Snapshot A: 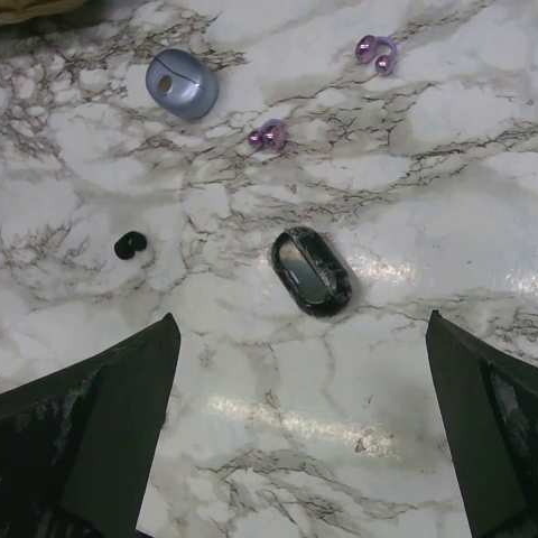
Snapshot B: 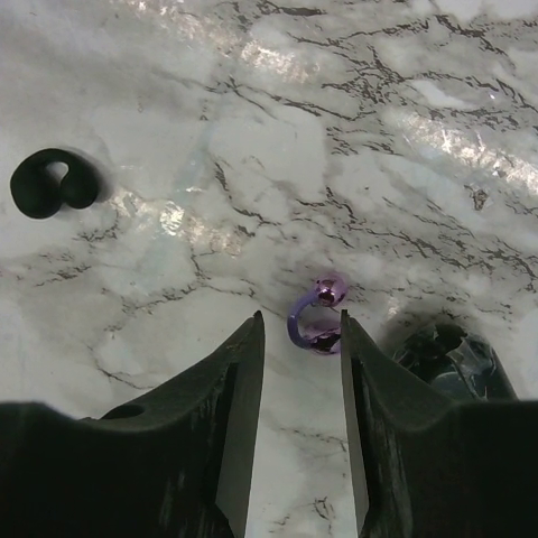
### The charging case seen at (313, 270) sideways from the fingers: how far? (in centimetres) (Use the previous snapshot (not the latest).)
0.3 cm to the right.

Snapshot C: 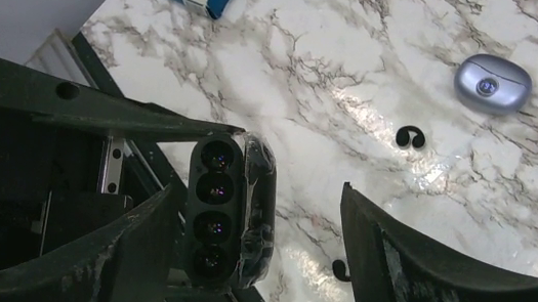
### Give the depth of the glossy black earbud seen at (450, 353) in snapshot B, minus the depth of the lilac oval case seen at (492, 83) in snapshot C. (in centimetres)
-19.7 cm.

